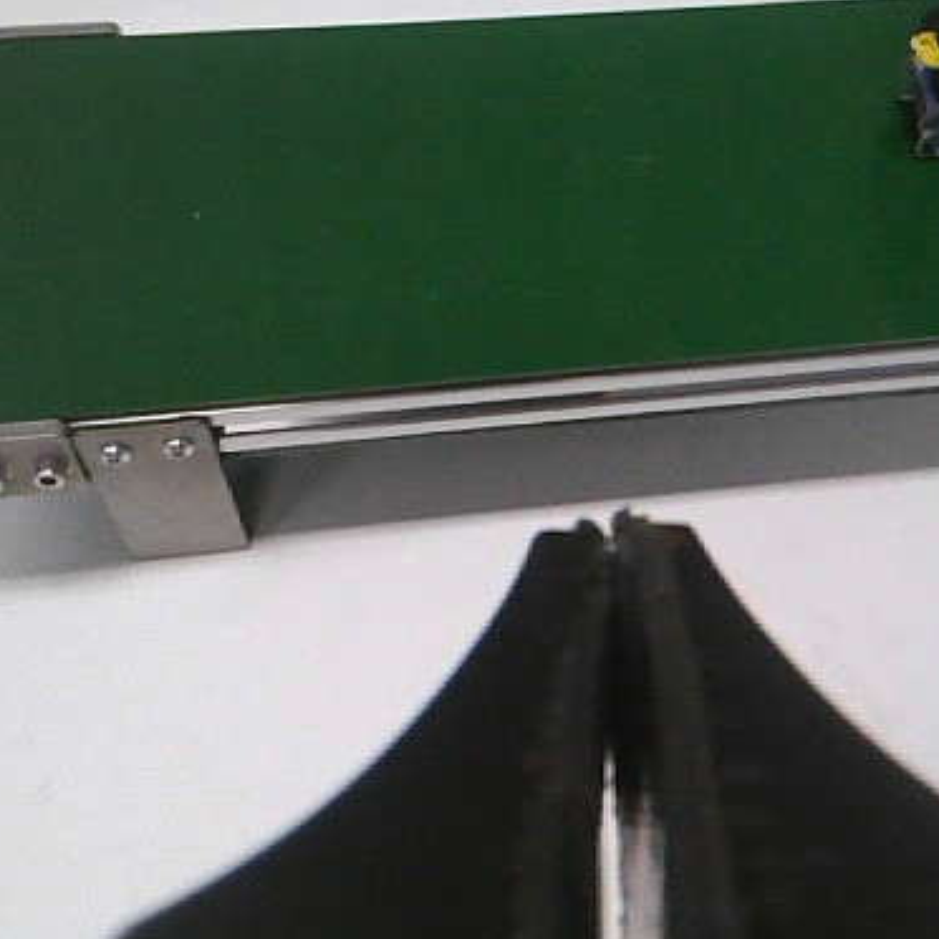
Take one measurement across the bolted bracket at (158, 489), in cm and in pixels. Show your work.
Real span ~ 3.3 cm
Opposite edges: (99, 495), (227, 483)
Span in the image = sqrt((227 - 99)**2 + (495 - 483)**2) = 129 px
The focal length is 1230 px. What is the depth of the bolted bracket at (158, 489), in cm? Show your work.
Distance from the camera = focal length * real span / span in the image = 1230 * 3.3 / 129 = 31.5 cm
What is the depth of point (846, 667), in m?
0.363
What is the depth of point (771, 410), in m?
0.417
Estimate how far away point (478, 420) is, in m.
0.339
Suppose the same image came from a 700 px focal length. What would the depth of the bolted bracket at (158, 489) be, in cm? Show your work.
Distance from the camera = focal length * real span / span in the image = 700 * 3.3 / 129 = 17.9 cm
